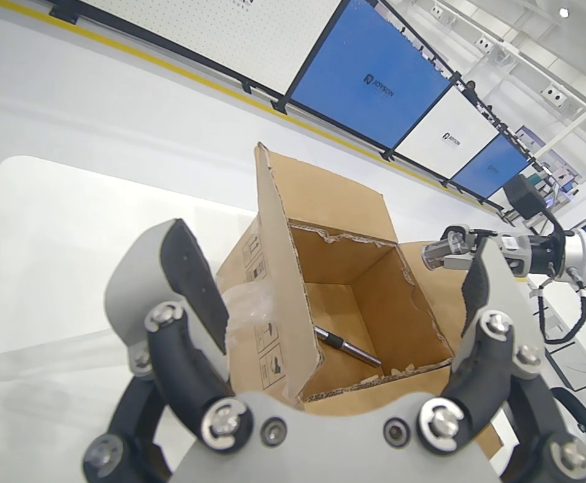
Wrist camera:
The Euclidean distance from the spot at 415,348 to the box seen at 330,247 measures 23 cm.
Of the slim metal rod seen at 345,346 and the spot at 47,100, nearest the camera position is the slim metal rod seen at 345,346.
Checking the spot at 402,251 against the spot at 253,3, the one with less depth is the spot at 402,251.
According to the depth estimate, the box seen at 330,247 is 50 cm from the camera.
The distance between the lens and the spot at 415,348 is 50 cm.
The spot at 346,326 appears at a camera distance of 57 cm.
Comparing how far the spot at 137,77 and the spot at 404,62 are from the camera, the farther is the spot at 404,62.
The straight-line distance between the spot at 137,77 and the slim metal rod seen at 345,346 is 194 cm.
